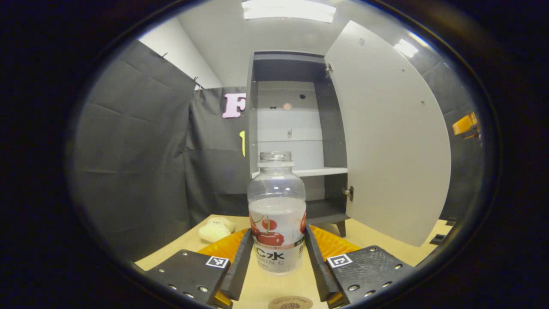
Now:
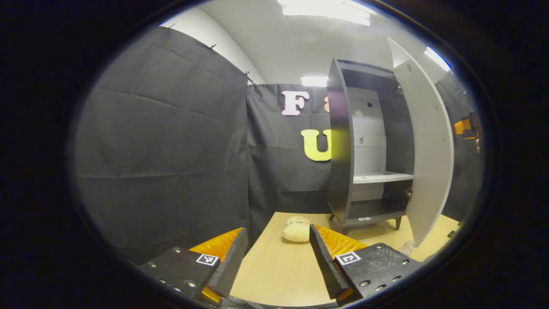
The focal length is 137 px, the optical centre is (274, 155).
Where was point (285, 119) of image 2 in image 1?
[224, 121]
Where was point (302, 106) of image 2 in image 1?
[243, 108]
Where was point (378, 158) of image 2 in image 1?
[312, 152]
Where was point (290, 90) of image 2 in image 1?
[233, 93]
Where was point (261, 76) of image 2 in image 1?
[219, 80]
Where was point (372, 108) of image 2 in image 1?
[306, 99]
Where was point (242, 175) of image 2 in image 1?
[180, 178]
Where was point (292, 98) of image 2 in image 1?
[234, 100]
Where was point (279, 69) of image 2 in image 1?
[237, 74]
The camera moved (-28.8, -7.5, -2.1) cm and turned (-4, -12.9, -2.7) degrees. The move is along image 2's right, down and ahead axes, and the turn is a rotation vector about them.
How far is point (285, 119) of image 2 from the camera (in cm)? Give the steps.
In image 1: (224, 121)
Lens distortion: too large to triangulate
Depth by eye ≈ 130.0 cm
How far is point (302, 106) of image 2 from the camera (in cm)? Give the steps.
In image 1: (243, 108)
Lens distortion: too large to triangulate
Depth by eye ≈ 131.5 cm
